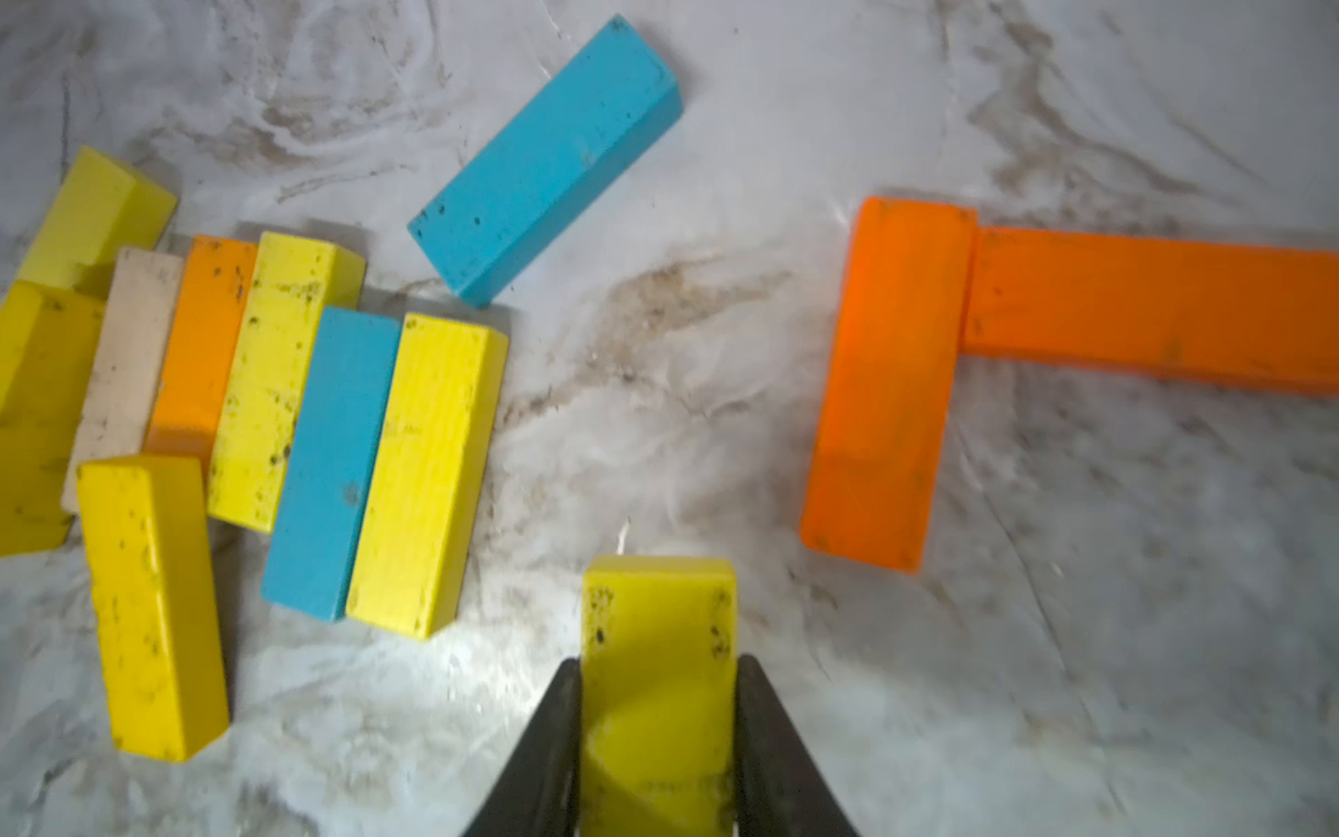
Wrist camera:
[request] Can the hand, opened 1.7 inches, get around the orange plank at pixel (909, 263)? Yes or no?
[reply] yes
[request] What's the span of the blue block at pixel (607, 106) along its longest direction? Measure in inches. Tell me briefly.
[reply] Looks like 3.5 inches.
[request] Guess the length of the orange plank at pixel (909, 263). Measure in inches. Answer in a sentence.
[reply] I make the orange plank at pixel (909, 263) about 3.5 inches.
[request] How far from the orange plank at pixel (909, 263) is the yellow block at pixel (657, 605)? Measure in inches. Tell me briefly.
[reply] Roughly 4.0 inches in a straight line.
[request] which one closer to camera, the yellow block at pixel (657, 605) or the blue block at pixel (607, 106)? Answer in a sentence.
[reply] The yellow block is nearer.
